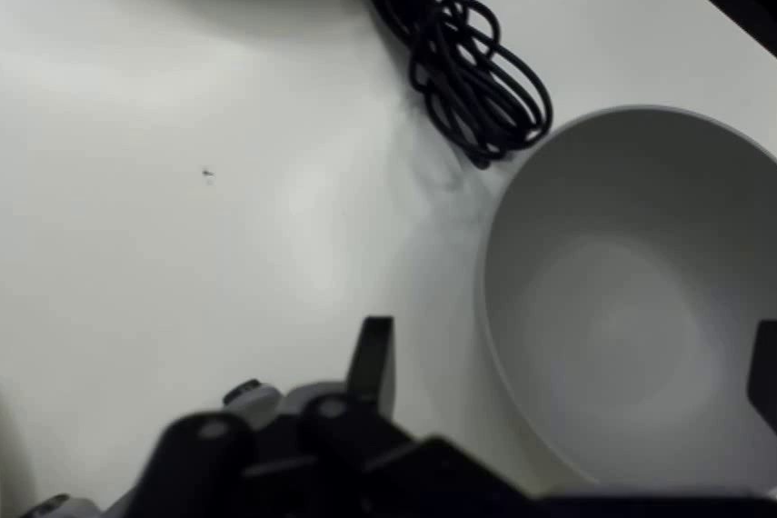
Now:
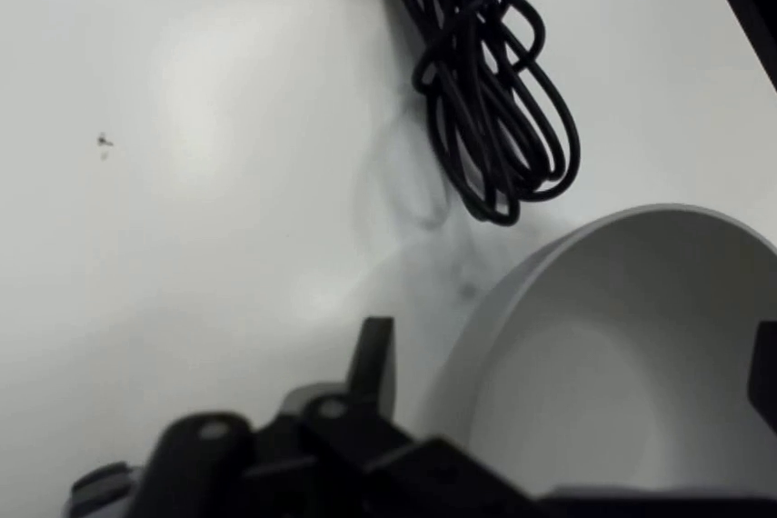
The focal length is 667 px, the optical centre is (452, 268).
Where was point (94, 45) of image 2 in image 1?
[189, 114]
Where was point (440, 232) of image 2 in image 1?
[461, 190]
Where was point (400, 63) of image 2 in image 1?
[401, 76]
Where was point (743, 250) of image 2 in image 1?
[700, 134]
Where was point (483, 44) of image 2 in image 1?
[459, 46]
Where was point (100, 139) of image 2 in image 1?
[204, 172]
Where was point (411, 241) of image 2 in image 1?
[439, 202]
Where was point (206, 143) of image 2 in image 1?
[274, 161]
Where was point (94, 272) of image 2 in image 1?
[214, 262]
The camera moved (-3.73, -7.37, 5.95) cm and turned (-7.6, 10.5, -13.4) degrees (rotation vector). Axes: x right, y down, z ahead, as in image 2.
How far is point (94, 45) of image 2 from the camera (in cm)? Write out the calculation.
In image 1: (189, 114)
Lens distortion: small
Without the rotation = (189, 114) rotated by (7.6, -10.5, 13.4) degrees = (81, -84)
Shift in y = -84 - 45 = -129 px
Pixels from centre = -84 - 268 = -352 px
Depth = (focal length * move down - pixels from centre * move ahead) / shift = (667 * (-7.37) - (-352) * 5.95) / (-129) = (-4915.79 - (-2094.4)) / (-129) = -2821.39 / (-129) = 21.9 cm
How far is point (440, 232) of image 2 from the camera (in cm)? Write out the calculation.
In image 1: (461, 190)
Lens distortion: small
Without the rotation = (461, 190) rotated by (7.6, -10.5, 13.4) degrees = (367, 87)
Shift in y = 87 - 232 = -145 px
Pixels from centre = 87 - 268 = -181 px
Depth = (focal length * move down - pixels from centre * move ahead) / shift = (667 * (-7.37) - (-181) * 5.95) / (-145) = (-4915.79 - (-1076.95)) / (-145) = -3838.84 / (-145) = 26.5 cm
